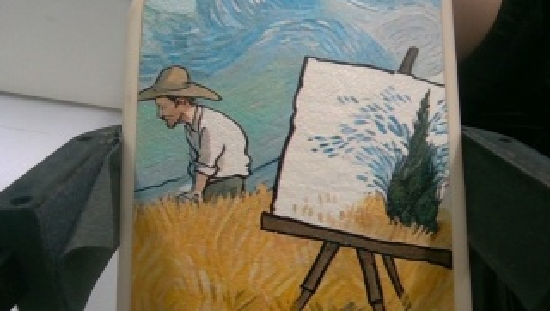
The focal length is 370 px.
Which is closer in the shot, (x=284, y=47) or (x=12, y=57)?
(x=284, y=47)

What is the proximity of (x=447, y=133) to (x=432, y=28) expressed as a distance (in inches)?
1.10

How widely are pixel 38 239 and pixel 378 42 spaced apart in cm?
8.5

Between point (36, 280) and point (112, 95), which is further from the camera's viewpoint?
point (112, 95)

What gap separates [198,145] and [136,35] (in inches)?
1.32

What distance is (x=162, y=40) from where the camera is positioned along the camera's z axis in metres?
0.094

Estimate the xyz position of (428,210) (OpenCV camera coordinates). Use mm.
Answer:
(35, 13, 85)

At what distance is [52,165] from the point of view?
0.074m

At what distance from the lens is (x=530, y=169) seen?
0.073 metres

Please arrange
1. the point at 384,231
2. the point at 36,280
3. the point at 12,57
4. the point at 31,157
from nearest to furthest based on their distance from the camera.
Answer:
the point at 36,280
the point at 384,231
the point at 31,157
the point at 12,57

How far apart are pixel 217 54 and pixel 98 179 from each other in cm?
4.1

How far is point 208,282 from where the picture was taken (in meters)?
0.080

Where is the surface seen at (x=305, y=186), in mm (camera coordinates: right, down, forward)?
(7, 7, 85)

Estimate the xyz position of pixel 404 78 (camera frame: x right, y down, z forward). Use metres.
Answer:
(0.032, -0.019, 0.092)

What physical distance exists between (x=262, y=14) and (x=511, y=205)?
0.236ft

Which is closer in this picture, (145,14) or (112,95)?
(145,14)

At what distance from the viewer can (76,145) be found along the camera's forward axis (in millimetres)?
84

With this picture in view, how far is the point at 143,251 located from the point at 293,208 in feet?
0.113

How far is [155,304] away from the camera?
7.9 centimetres

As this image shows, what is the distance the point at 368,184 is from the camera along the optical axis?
3.39 inches

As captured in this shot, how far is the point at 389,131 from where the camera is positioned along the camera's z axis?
89 mm

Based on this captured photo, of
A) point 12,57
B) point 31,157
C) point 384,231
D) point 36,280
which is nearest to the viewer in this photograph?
point 36,280

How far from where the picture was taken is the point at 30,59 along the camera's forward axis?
0.263 meters
